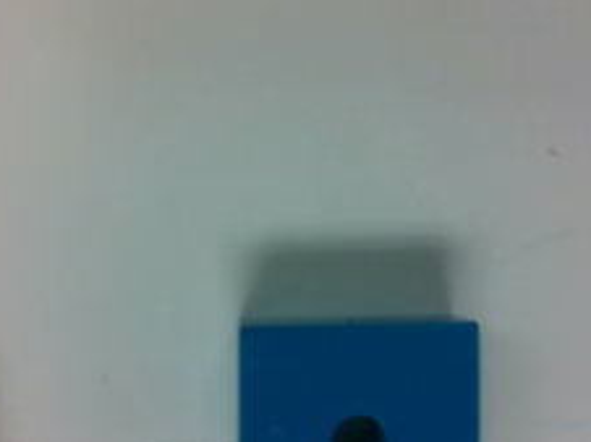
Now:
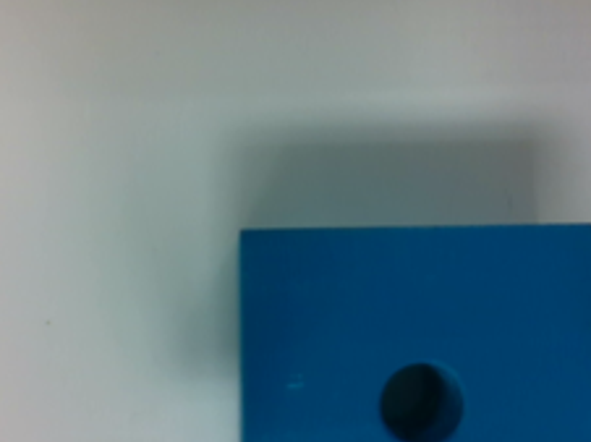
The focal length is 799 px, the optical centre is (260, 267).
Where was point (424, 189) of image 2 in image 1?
[370, 284]
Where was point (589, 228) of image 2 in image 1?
[474, 325]
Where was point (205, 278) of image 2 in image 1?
[214, 346]
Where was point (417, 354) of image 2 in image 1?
[356, 409]
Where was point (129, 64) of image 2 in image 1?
[162, 196]
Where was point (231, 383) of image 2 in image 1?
[232, 420]
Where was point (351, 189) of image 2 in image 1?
[318, 284]
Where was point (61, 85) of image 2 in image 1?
[114, 211]
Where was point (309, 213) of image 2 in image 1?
[288, 300]
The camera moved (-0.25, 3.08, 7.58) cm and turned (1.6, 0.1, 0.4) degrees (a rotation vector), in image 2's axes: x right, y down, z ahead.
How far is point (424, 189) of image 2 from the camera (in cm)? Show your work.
In image 1: (370, 284)
Lens distortion: small
With the camera's turn undone = (370, 284) rotated by (-1.6, -0.1, -0.4) degrees = (369, 306)
Shift in y = 306 − 189 = 117 px
Pixels from centre = 306 − 267 = 39 px
Depth = (focal length × move down − pixels from centre × move ahead) / shift = (799 × 3.08 − 39 × 7.58) / 117 = (2460.92 − 295.62) / 117 = 2165.3 / 117 = 18.5 cm
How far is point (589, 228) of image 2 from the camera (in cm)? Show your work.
In image 1: (474, 325)
Lens distortion: small
With the camera's turn undone = (474, 325) rotated by (-1.6, -0.1, -0.4) degrees = (473, 346)
Shift in y = 346 − 228 = 118 px
Pixels from centre = 346 − 267 = 79 px
Depth = (focal length × move down − pixels from centre × move ahead) / shift = (799 × 3.08 − 79 × 7.58) / 118 = (2460.92 − 598.82) / 118 = 1862.1 / 118 = 15.8 cm
